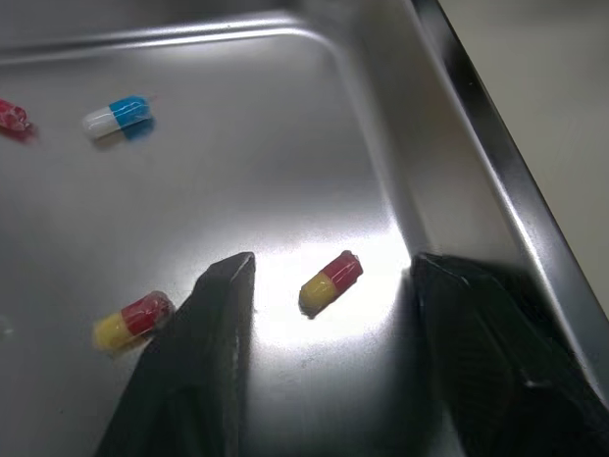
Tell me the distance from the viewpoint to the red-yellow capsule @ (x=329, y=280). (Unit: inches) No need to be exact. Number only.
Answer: 4
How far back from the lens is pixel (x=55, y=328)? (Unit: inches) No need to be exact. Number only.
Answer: 4
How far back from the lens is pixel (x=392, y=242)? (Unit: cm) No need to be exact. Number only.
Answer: 11
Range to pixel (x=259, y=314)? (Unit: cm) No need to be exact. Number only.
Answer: 10
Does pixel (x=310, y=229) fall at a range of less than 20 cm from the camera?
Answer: yes
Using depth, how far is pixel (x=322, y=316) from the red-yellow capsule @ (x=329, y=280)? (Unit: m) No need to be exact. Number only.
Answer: 0.01
